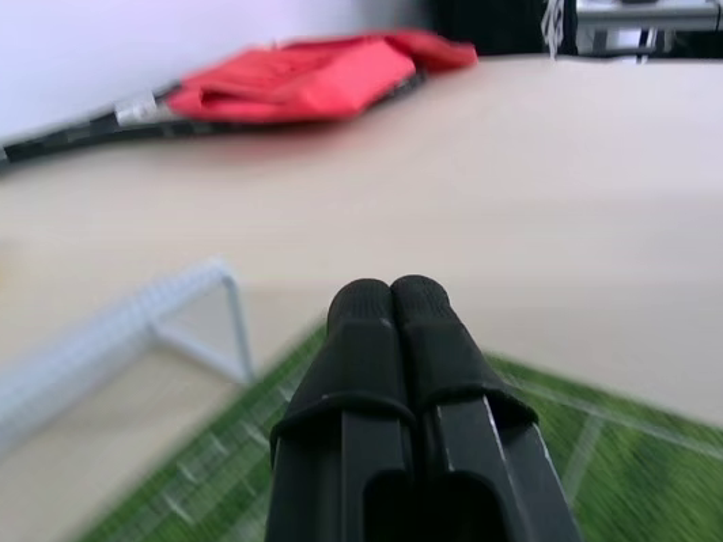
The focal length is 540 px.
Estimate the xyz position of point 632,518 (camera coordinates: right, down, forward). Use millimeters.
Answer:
(79, 72, 155)

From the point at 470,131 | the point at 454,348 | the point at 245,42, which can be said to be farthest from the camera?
the point at 245,42

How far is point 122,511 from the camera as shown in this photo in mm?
177

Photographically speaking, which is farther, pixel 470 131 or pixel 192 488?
pixel 470 131

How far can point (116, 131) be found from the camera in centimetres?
57.0

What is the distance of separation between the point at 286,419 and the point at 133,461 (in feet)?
0.531

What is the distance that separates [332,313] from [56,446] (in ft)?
0.585

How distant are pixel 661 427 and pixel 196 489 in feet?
0.530

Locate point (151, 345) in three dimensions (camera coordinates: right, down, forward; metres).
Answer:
(-0.102, 0.036, 0.257)

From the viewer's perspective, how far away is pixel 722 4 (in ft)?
3.264

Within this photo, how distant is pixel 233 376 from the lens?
23.0 centimetres

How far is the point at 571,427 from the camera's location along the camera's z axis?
189 millimetres

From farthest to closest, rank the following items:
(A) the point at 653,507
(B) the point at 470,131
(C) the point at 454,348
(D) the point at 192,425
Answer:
(B) the point at 470,131
(D) the point at 192,425
(A) the point at 653,507
(C) the point at 454,348

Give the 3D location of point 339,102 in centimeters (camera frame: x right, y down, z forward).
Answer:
(-2.1, -15.5, 49.3)

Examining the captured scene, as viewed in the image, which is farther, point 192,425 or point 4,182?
point 4,182

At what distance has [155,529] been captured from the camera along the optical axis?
169mm

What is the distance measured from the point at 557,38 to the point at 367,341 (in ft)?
3.480

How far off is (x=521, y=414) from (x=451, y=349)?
0.012 metres

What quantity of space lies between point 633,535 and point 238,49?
0.722 metres

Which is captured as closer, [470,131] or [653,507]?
[653,507]

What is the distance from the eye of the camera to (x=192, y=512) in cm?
17.4

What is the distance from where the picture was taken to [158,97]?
2.031ft

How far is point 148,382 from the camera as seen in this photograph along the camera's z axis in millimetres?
235
